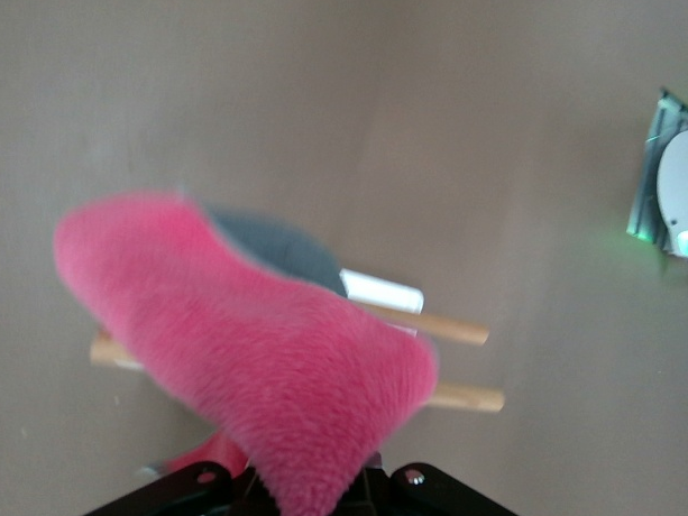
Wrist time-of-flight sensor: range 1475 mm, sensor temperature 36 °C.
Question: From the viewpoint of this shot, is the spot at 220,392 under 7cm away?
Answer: no

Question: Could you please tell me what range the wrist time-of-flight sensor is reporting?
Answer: 1475 mm

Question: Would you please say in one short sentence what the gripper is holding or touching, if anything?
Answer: The gripper appears to be holding a fuzzy pink item.

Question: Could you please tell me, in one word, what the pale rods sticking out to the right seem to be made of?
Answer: Wood

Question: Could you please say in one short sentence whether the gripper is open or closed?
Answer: The gripper looks mostly closed, with its jaws around part of the pink item.

